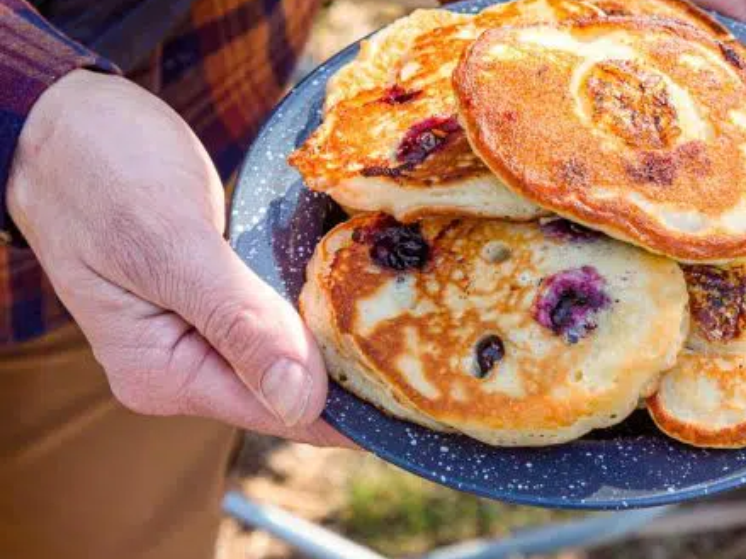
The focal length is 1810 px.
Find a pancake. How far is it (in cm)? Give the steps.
Pixel: (493, 323)
Edge pixels: (299, 306), (680, 344)
Apparent size = √((680 − 299)² + (344 − 306)²) = 383 px
Physical size ≈ 11.0 cm
Distance from the camera = focal length × physical size / apparent size = 1810 × 11.0 / 383 = 52.0 cm
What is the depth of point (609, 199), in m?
0.50
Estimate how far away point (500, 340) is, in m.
0.52
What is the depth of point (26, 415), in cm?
69.5
